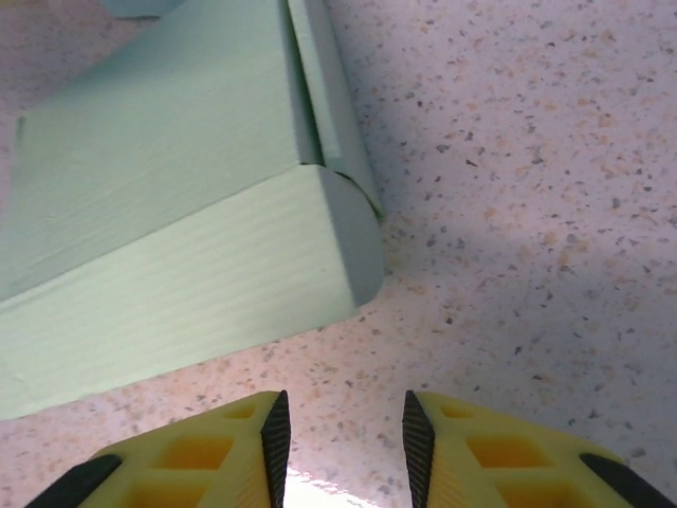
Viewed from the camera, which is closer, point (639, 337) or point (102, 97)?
point (639, 337)

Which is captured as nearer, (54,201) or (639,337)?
(639,337)

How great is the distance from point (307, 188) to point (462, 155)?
68 mm

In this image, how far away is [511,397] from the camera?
122 millimetres

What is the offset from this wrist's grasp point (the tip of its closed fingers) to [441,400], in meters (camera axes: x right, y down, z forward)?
(0.019, -0.006, -0.010)

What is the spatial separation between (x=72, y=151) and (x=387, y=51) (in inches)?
5.19

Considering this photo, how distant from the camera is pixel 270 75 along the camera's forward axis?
0.404 feet

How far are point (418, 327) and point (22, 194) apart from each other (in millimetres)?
166

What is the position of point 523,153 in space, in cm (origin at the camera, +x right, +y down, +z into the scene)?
(6.0, -3.4, 13.6)

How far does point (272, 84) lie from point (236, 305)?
65mm

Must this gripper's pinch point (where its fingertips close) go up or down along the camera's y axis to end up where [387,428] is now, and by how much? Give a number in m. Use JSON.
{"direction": "down", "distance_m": 0.021}

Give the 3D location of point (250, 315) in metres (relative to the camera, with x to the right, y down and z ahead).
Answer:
(-0.023, 0.014, 0.104)

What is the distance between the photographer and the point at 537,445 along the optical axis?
65 mm

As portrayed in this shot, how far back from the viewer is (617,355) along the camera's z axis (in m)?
0.114

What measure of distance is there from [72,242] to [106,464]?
0.105 m

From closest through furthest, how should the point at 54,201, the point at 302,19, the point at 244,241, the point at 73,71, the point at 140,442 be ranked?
the point at 140,442, the point at 244,241, the point at 302,19, the point at 54,201, the point at 73,71

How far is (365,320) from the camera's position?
5.74 inches

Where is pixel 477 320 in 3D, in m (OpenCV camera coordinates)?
(0.043, 0.020, 0.131)

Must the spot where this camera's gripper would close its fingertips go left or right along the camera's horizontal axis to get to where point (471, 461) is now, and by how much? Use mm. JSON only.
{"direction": "right", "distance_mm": 18}

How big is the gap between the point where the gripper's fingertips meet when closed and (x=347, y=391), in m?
0.051

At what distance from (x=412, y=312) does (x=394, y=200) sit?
0.041 meters

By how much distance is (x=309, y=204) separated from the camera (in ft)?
0.338

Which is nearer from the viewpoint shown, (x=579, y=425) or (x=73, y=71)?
(x=579, y=425)

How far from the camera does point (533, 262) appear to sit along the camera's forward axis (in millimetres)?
128

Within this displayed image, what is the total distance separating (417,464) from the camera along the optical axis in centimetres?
8.0

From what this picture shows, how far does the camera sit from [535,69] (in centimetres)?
14.0

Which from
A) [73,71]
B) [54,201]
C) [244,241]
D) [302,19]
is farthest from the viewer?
[73,71]
